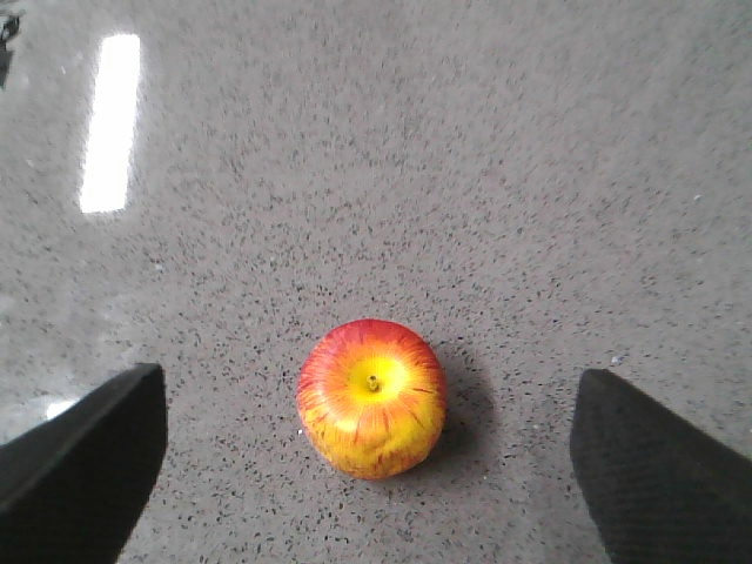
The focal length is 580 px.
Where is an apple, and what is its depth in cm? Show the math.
Position in the image: (373, 398)
Endpoints: (371, 320), (371, 478)
Span in the image = 478 - 320 = 158 px
Actual span ≈ 7.2 cm
Depth = focal length * actual span / span in the image = 580 * 7.2 / 158 = 26.4 cm
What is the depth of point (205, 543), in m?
0.292
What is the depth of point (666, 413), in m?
0.096
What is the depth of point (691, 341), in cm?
33.5
